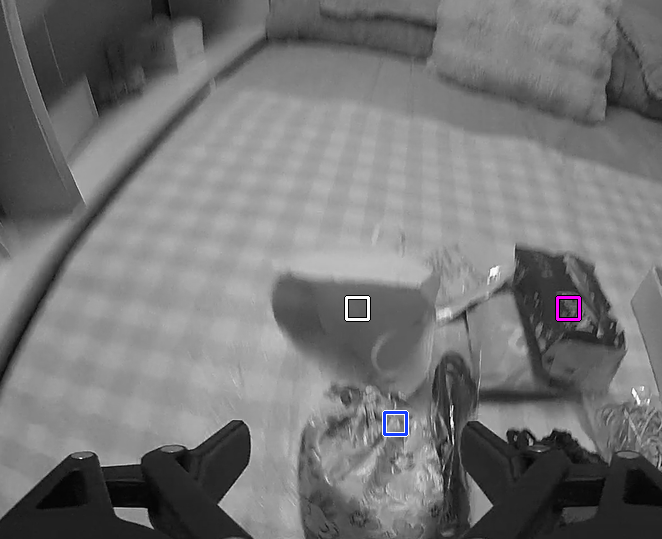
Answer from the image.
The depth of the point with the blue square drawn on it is 19.8cm.
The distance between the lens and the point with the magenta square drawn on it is 25.8cm.
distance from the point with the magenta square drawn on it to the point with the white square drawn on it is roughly 15.1cm
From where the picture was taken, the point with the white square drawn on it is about 26.9cm away.
